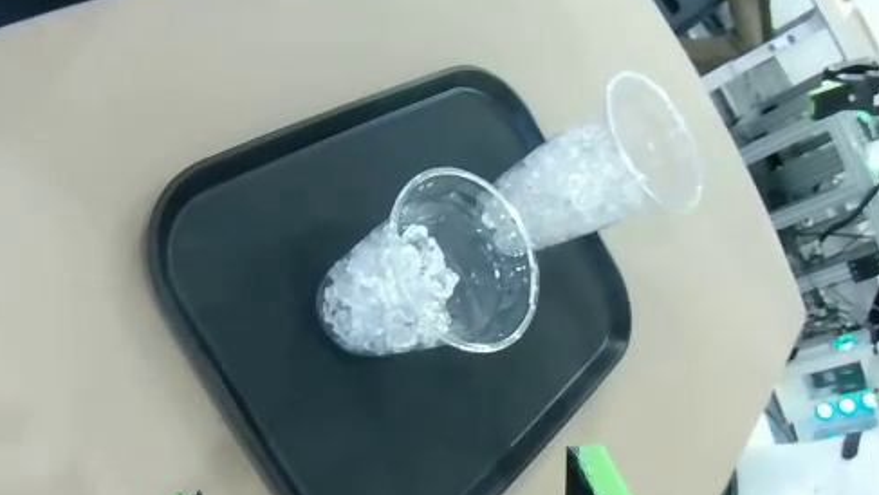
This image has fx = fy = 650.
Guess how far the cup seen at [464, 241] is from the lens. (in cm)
34.3

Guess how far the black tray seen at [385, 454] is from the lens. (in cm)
39.0

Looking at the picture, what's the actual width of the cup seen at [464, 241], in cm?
10.8

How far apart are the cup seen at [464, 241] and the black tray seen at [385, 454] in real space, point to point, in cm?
14.0

